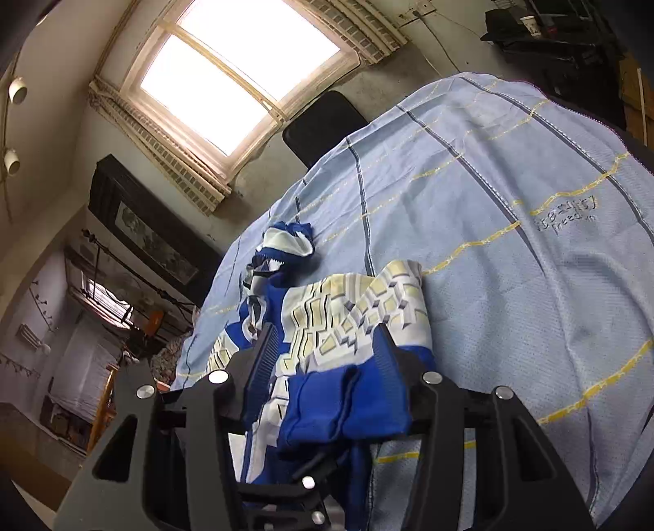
### is the spot at (x=391, y=264) behind the spot at (x=218, y=242) depth-wise
Answer yes or no.
no

### Give an estimate of the distance between the spot at (x=263, y=152) and the spot at (x=300, y=63). Give it in mm.
around 583 millimetres

### Need to know if the spot at (x=269, y=429) is further from the camera than the spot at (x=350, y=482). Answer yes or no.
yes

### Based on this photo, what's the distance between the spot at (x=269, y=429) and the spot at (x=218, y=242) (mm)?
around 1835 millimetres

### Need depth of the spot at (x=263, y=152) from the camera. Give it in mm.
around 1368 millimetres

### Which is farther from the spot the photo was taken from, the spot at (x=405, y=239) or the spot at (x=300, y=63)?
the spot at (x=300, y=63)

